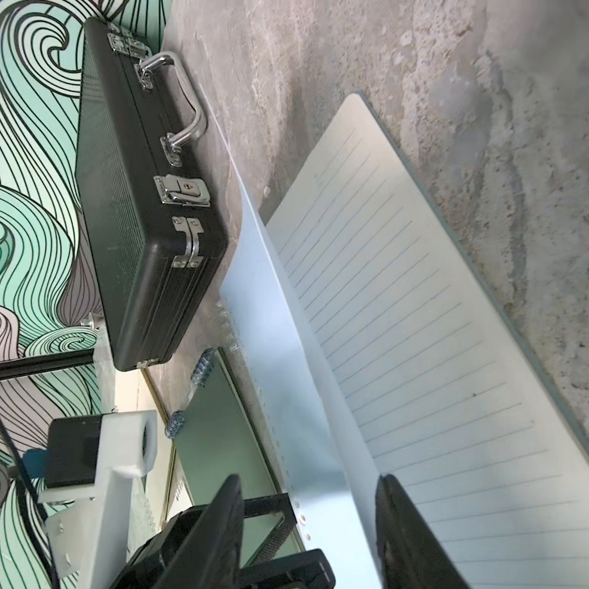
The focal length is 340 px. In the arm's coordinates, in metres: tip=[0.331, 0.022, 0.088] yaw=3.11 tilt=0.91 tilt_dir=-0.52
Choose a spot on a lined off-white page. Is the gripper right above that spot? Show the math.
Lined off-white page: at (459, 420)
Spot straight below the gripper: (453, 413)
Offset right in the image ≈ 0.003 m
Offset up in the image ≈ -0.002 m
Image right, in the arm's axes = (cos(yaw), sin(yaw)) = (cos(3.11), sin(3.11)) = (-1.000, 0.032)
Image up, in the arm's axes = (-sin(yaw), cos(yaw)) = (-0.032, -1.000)
Move = offset right × image right + offset up × image up = 0.003 × (-1.000, 0.032) + (-0.002) × (-0.032, -1.000) = (-0.003, 0.002) m
New position = tip + move = (0.331, 0.022) + (-0.003, 0.002) = (0.328, 0.024) m
Distance to move = √((-0.003)² + 0.002²) = 0.004 m
Lined up (within 0.02 m)? 0.004 < 0.02, so yes
